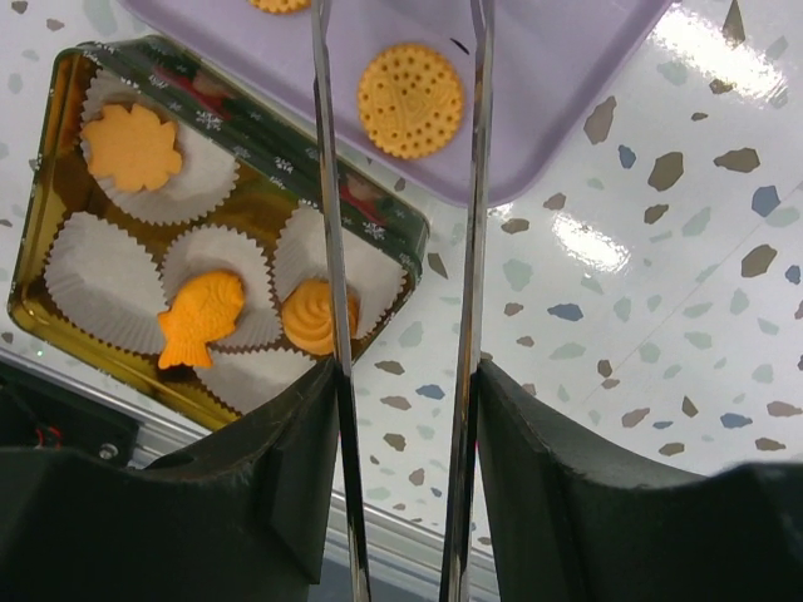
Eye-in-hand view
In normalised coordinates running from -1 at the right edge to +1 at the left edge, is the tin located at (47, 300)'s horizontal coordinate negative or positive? positive
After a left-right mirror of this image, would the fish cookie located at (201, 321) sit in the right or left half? right
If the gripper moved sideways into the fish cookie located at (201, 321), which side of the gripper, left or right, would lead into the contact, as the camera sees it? left
